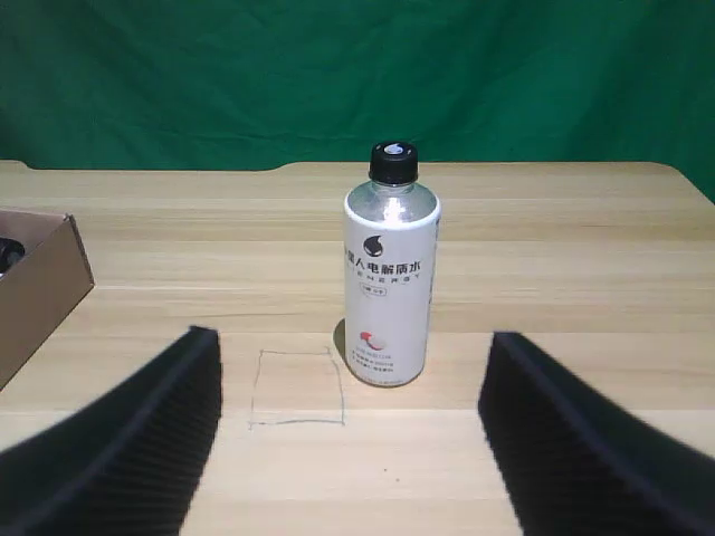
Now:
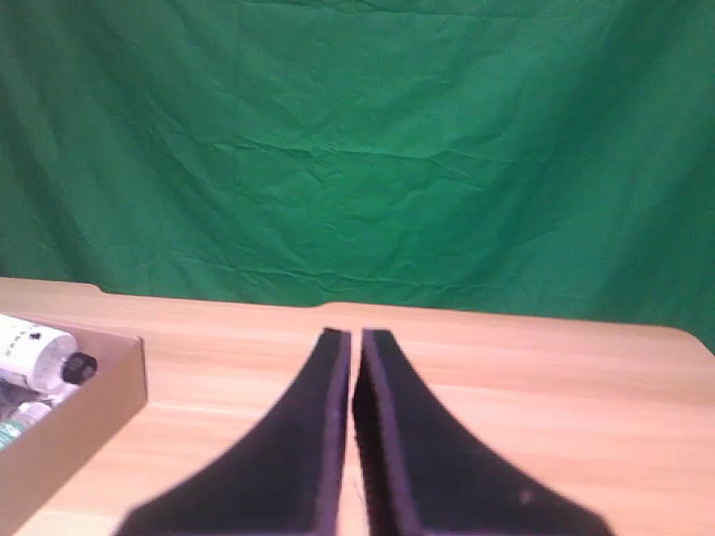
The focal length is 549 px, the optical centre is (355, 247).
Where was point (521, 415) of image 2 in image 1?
[497, 265]
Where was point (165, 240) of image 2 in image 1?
[97, 107]
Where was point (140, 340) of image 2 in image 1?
[69, 217]
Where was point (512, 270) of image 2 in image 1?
[483, 114]
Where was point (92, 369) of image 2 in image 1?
[18, 254]
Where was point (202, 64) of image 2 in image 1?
out of view
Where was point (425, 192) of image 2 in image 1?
[385, 30]
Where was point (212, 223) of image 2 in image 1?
[148, 84]
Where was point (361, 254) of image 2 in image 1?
[319, 108]
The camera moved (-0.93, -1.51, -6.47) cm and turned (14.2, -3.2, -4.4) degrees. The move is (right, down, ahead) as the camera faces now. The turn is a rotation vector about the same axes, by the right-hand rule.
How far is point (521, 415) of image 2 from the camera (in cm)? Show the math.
Match in image 1: (497, 265)
Lens distortion: small
Corrected for the turn = (497, 265) rotated by (-14.2, 3.2, 4.4) degrees = (530, 420)
Parallax in x = 530 − 521 = 9 px, too small to triangulate
Estimated depth ≈ 59.7 cm
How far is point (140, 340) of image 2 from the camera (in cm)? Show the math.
Match in image 1: (69, 217)
Lens distortion: small
Corrected for the turn = (69, 217) rotated by (-14.2, 3.2, 4.4) degrees = (102, 333)
Parallax in x = 102 − 140 = -38 px
Pixels from centre = 102 − 355 = -253 px
Depth = (focal length × move right − pixels from centre × move ahead) / parallax = (549 × (-0.93) − (-253) × (-6.47)) / (-38) = (-510.57 − 1636.91) / (-38) = -2147.48 / (-38) = 56.5 cm
